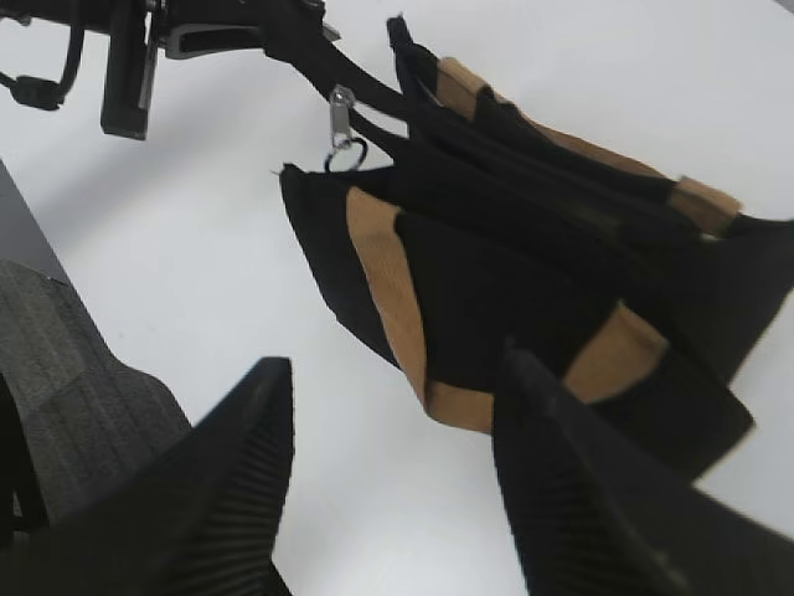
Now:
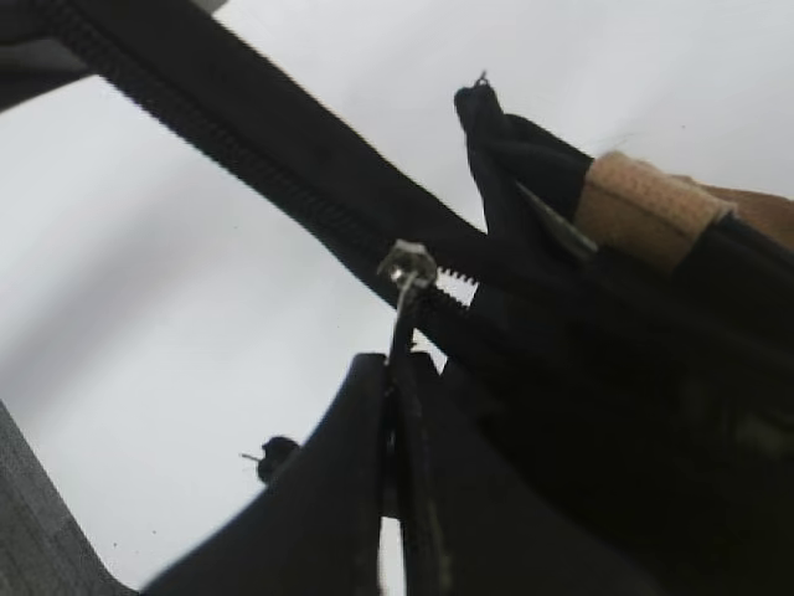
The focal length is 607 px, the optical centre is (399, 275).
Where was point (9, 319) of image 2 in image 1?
[59, 180]
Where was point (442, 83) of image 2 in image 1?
hidden
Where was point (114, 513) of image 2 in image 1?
[124, 320]
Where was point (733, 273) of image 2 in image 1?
[508, 119]
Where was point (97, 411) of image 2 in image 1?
[121, 250]
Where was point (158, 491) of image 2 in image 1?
[160, 307]
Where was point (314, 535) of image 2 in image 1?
on the gripper
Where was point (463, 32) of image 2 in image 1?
[428, 31]
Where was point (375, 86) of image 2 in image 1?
[362, 56]
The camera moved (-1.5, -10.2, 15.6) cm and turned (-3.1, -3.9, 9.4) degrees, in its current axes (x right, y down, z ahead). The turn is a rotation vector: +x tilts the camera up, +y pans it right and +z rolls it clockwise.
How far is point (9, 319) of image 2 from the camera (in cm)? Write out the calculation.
In image 1: (59, 180)
Lens distortion: small
Corrected for the turn = (59, 180) rotated by (3.1, 3.9, -9.4) degrees = (96, 202)
Parallax in y = 202 − 319 = -117 px
Pixels from centre = 202 − 275 = -73 px
Depth = (focal length × move down − pixels from centre × move ahead) ÷ parallax = (607 × (-10.2) − (-73) × 15.6) ÷ (-117) = (-6191.4 − (-1138.8)) ÷ (-117) = -5052.6 ÷ (-117) = 43.2 cm
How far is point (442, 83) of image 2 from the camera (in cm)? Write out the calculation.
In image 1: hidden, so can't triangulate
Depth ≈ 36.9 cm
